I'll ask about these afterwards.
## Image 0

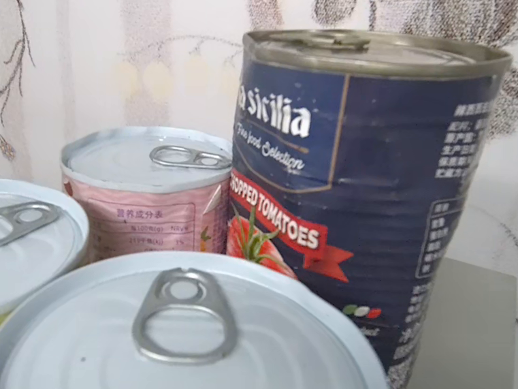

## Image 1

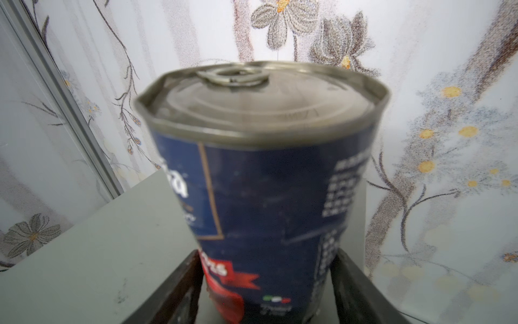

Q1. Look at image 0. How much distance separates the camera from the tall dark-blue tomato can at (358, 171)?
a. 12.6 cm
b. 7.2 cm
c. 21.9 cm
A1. a

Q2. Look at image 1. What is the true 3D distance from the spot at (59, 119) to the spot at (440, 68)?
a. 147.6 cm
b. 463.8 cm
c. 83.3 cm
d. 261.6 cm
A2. c

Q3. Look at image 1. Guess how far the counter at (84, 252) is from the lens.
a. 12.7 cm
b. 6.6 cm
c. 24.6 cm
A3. a

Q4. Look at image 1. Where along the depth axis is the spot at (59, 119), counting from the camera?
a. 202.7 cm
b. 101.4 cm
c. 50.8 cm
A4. c

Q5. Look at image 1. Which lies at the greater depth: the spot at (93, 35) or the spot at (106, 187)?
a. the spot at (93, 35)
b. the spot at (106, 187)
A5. b

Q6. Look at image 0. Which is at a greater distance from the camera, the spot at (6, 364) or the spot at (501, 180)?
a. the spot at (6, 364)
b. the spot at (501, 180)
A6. b

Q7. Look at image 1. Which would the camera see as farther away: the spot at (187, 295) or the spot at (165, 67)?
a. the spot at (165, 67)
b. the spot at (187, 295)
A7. a

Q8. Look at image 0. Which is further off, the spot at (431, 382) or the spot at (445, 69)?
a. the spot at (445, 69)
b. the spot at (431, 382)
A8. b

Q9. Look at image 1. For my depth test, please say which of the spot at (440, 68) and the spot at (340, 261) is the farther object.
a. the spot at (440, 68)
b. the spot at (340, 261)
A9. a

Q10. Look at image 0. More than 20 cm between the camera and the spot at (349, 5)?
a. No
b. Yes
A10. b

